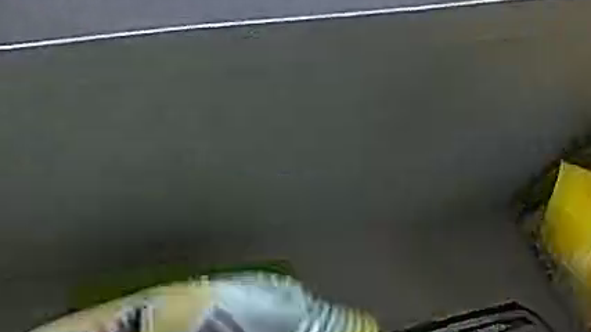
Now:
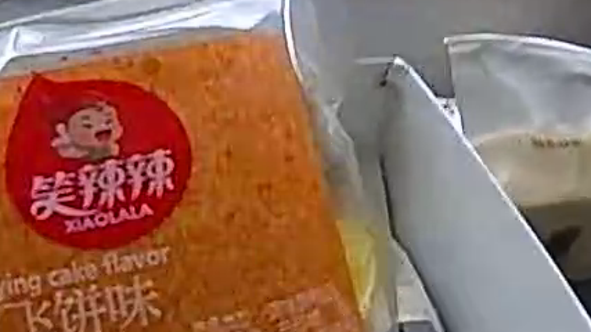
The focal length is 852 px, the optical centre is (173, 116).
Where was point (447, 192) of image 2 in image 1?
out of view
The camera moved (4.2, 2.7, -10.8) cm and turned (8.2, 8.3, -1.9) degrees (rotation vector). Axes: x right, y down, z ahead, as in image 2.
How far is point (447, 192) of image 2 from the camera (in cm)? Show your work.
Match in image 1: out of view, so can't triangulate
Depth ≈ 37.9 cm
